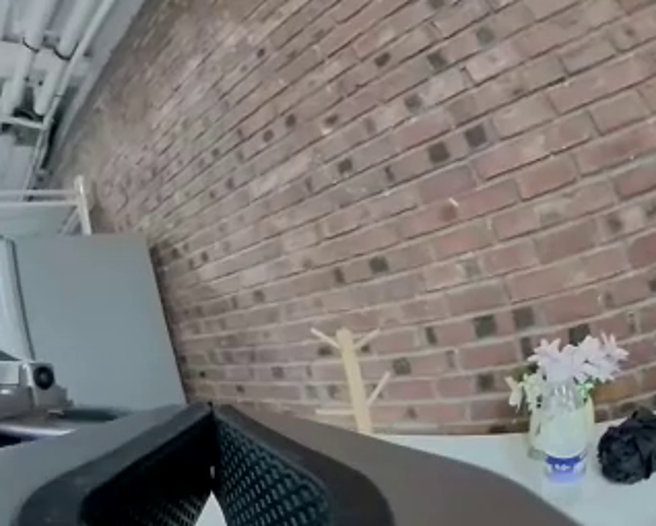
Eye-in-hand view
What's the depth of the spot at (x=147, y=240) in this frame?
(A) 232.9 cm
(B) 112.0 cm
(B) 112.0 cm
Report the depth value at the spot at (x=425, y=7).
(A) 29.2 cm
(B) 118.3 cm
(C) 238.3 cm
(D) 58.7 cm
(D) 58.7 cm
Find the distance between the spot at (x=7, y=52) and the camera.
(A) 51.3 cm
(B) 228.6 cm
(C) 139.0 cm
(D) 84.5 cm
(D) 84.5 cm
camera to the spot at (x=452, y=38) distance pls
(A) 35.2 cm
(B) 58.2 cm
(B) 58.2 cm
